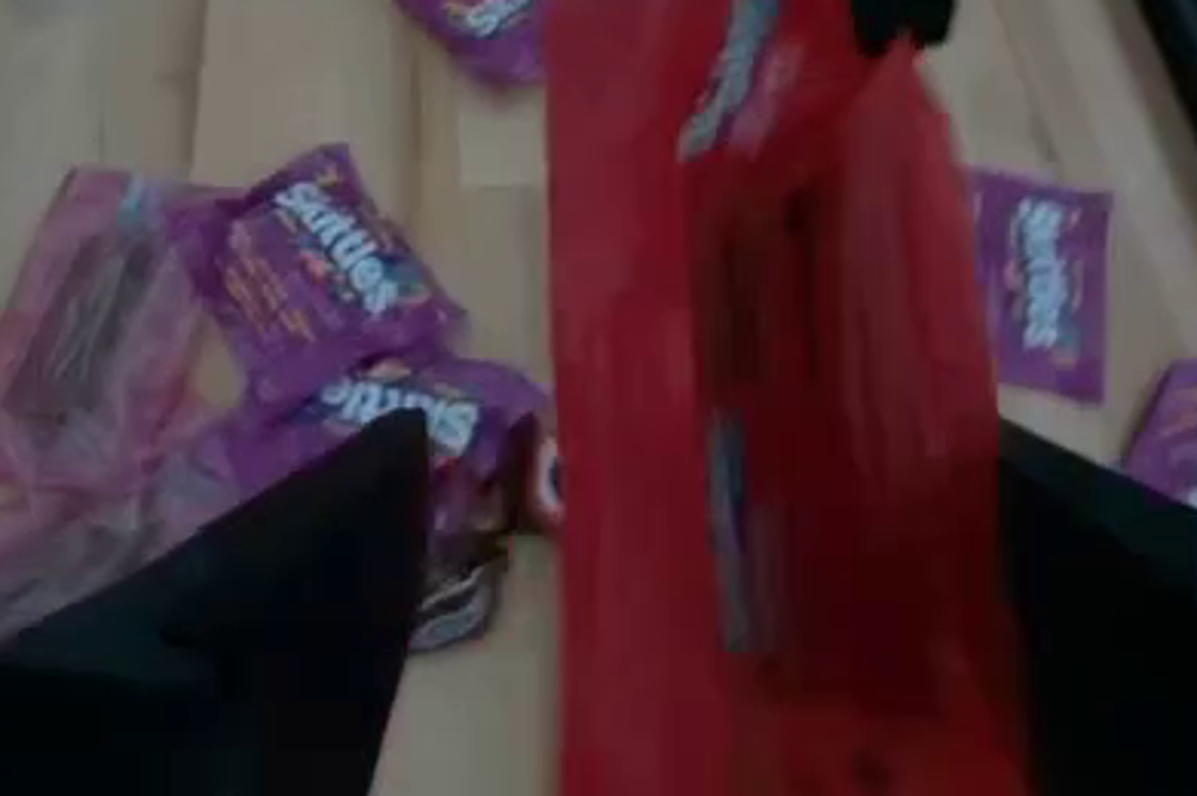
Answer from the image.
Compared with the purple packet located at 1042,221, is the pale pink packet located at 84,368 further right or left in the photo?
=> left
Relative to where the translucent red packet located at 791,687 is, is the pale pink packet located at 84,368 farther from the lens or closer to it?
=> farther
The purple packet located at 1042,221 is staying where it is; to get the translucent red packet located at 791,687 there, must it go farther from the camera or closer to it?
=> farther
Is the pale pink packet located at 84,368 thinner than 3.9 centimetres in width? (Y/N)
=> N.
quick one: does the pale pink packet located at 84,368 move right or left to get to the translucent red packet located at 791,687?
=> right
